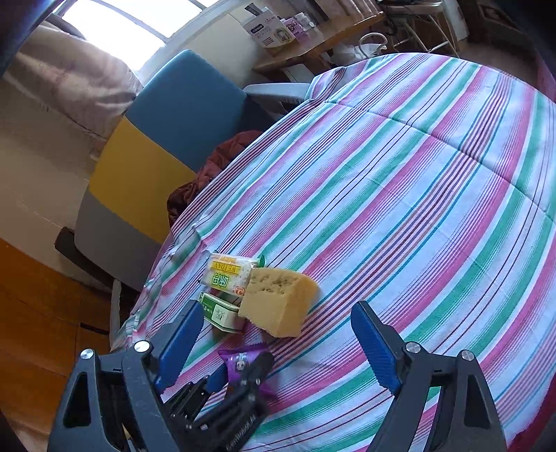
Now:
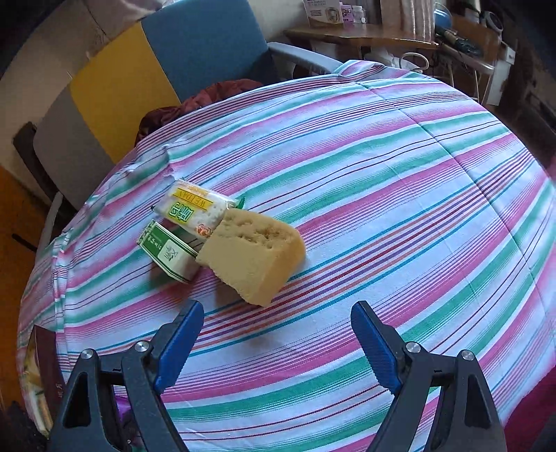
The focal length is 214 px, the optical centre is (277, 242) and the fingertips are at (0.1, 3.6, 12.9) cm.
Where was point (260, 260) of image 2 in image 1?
[277, 305]
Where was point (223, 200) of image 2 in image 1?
[248, 262]
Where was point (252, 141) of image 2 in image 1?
[258, 201]
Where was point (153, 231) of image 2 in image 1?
[203, 300]
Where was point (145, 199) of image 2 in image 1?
[192, 274]
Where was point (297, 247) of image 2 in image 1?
[307, 285]
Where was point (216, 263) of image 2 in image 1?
[250, 314]
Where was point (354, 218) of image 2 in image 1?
[350, 242]
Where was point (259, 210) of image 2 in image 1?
[277, 261]
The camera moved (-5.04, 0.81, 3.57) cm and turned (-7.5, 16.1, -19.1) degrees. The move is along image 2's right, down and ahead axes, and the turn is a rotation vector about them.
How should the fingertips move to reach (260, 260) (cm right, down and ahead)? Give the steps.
In image 1: (277, 305)
Lens distortion: small
Without the rotation = (277, 305) rotated by (7.5, -16.1, 19.1) degrees = (200, 265)
Parallax in x = 200 − 260 = -60 px
Pixels from centre = 200 − 277 = -77 px
Depth = (focal length × move right − pixels from centre × move ahead) / parallax = (214 × (-5.04) − (-77) × 3.57) / (-60) = (-1078.56 − (-274.89)) / (-60) = -803.67 / (-60) = 13.4 cm
Right of the camera = (x − centre x) × depth / focal length = (260 − 277) × 13.4 / 214 = -1.1 cm
Down from the camera = (y − centre y) × depth / focal length = (260 − 242) × 13.4 / 214 = 1.1 cm
From the fingertips = (right, down, depth) − fingertips = (-1.1, 1.1, 13.4) − (0.1, 3.6, 12.9) = (-1.2, -2.5, 0.5) cm
Between the fingers? no
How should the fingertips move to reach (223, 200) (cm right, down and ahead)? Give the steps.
In image 1: (248, 262)
Lens distortion: small
Without the rotation = (248, 262) rotated by (7.5, -16.1, 19.1) degrees = (183, 213)
Parallax in x = 183 − 223 = -40 px
Pixels from centre = 183 − 277 = -94 px
Depth = (focal length × move right − pixels from centre × move ahead) / parallax = (214 × (-5.04) − (-94) × 3.57) / (-40) = (-1078.56 − (-335.58)) / (-40) = -742.98 / (-40) = 18.6 cm
Right of the camera = (x − centre x) × depth / focal length = (223 − 277) × 18.6 / 214 = -4.7 cm
Down from the camera = (y − centre y) × depth / focal length = (200 − 242) × 18.6 / 214 = -3.7 cm
From the fingertips = (right, down, depth) − fingertips = (-4.7, -3.7, 18.6) − (0.1, 3.6, 12.9) = (-4.8, -7.3, 5.7) cm
Between the fingers? no
